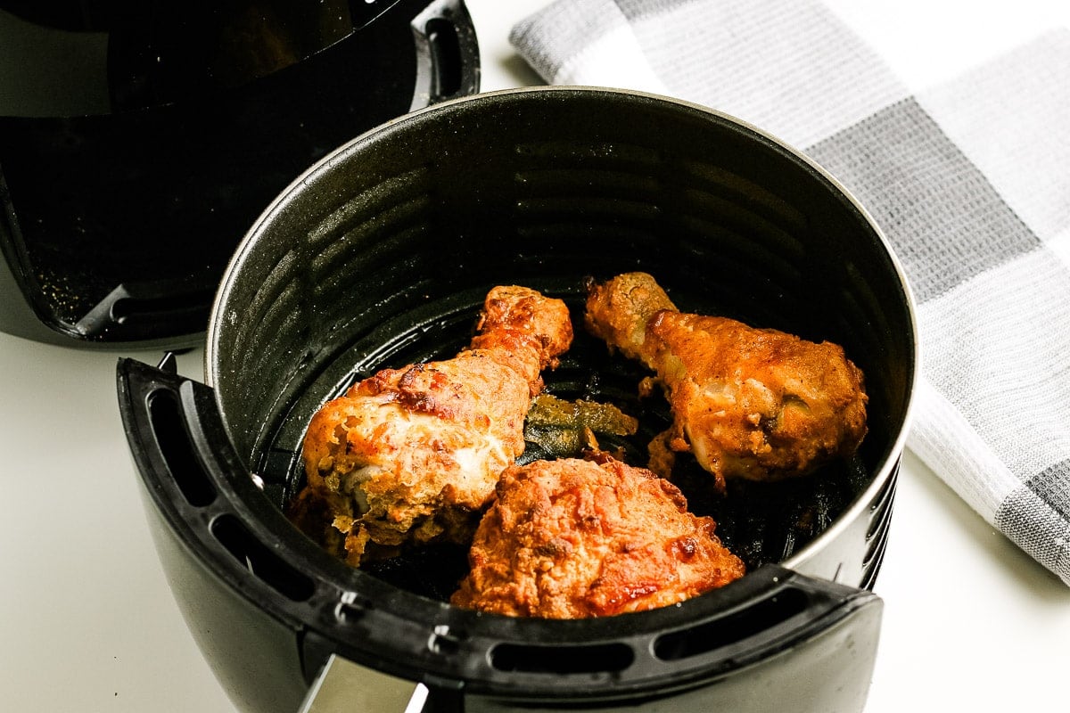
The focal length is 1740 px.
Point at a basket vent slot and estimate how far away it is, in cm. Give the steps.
Pixel: (562, 659)
Endpoints: (490, 659), (635, 658)
Span in the image = √((635 − 490)² + (659 − 658)²) = 145 px
Real span ≈ 3.5 cm
Depth = focal length × real span / span in the image = 1740 × 3.5 / 145 = 42.0 cm
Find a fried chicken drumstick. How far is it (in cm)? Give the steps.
Pixel: (589, 544)
Endpoints: (472, 546), (742, 561)
Span in the image = √((742 − 472)² + (561 − 546)²) = 270 px
Real span ≈ 7.5 cm
Depth = focal length × real span / span in the image = 1740 × 7.5 / 270 = 48.3 cm
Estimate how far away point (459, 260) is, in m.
0.62
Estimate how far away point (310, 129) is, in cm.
67.2
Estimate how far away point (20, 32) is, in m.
0.50
